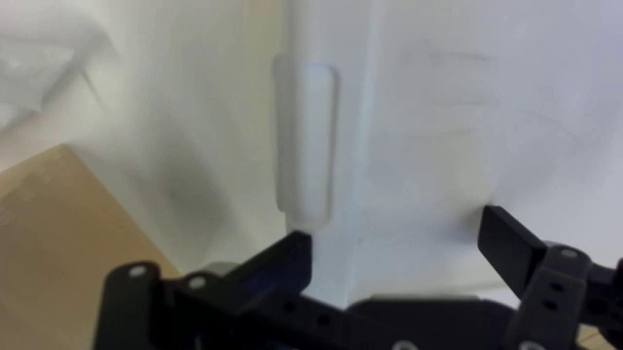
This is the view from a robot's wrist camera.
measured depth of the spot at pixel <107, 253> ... 207 mm.
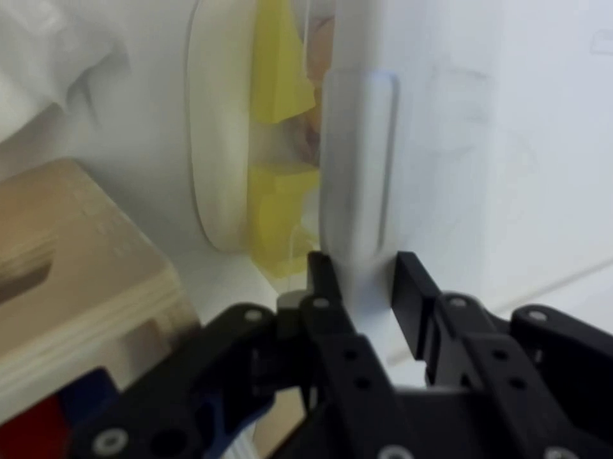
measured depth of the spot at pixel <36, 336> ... 96 mm.
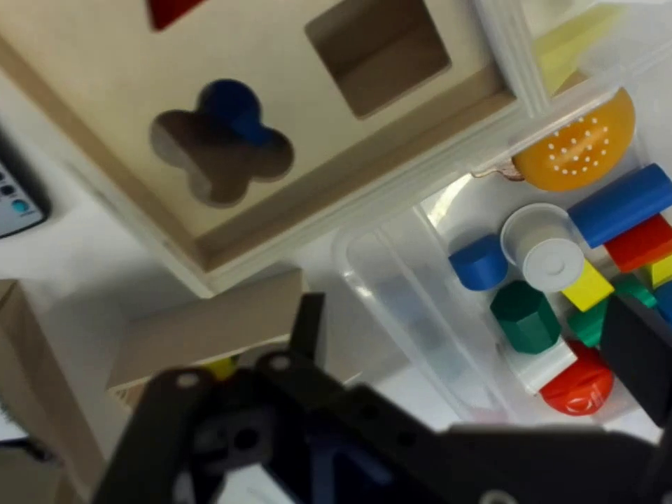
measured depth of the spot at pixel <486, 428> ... 97 mm.
